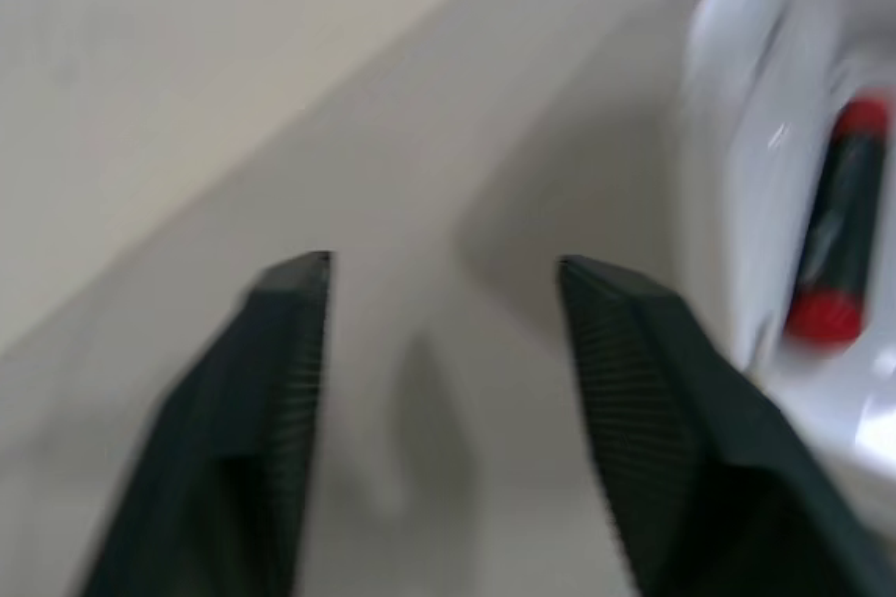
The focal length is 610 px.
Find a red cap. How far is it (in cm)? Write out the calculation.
Pixel: (823, 316)
Endpoints: (824, 291), (824, 344)
Size in pixels = 344 − 291 = 53 px
Physical size ≈ 1.3 cm
Depth = focal length × physical size / size in pixels = 610 × 1.3 / 53 = 15.0 cm
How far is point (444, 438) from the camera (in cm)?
14.6
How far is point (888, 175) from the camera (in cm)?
19.7
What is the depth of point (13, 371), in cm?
17.8
